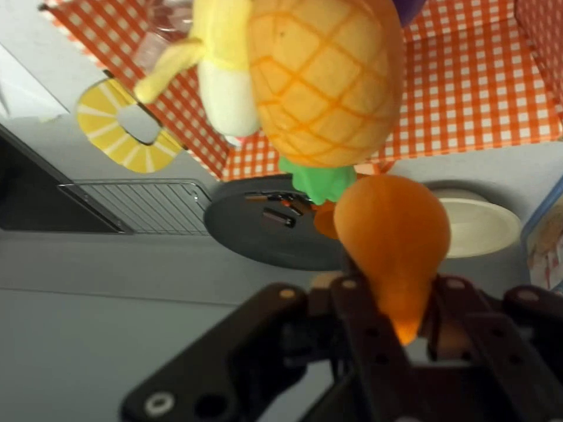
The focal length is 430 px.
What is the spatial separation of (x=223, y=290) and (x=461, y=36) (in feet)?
1.78

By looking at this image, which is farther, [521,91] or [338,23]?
[521,91]

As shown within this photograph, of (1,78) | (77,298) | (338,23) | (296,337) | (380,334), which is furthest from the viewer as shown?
(77,298)

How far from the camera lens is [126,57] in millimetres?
275

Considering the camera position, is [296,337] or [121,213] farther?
[121,213]

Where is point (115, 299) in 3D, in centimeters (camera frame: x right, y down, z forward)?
(-29.3, 15.7, 77.4)

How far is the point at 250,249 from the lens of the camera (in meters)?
0.68

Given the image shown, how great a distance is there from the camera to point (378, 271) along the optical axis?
0.453 ft

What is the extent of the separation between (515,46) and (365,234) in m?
0.22

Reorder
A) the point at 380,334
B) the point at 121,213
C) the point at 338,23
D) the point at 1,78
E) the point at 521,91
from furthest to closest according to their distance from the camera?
the point at 121,213, the point at 1,78, the point at 521,91, the point at 338,23, the point at 380,334

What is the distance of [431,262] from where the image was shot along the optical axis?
0.14 meters

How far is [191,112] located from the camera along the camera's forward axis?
33.4 cm

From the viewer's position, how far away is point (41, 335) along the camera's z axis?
78.7cm

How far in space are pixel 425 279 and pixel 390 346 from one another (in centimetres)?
4.8

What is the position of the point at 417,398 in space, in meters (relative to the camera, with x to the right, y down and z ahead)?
(0.024, 0.033, 0.075)

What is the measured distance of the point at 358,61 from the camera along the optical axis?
0.18 metres

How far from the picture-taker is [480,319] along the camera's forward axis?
101 millimetres

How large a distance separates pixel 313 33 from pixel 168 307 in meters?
0.64

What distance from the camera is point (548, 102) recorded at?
25.9 centimetres

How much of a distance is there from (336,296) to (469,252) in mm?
502

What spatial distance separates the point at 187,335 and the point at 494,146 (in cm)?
58.2

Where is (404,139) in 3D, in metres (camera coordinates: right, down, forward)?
(0.086, -0.050, 0.299)

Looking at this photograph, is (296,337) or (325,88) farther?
(325,88)
